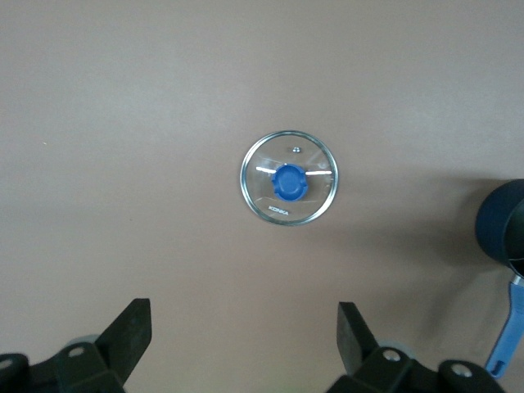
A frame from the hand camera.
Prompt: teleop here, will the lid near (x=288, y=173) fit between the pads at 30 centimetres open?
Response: Yes

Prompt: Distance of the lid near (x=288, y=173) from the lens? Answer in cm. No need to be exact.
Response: About 52 centimetres.

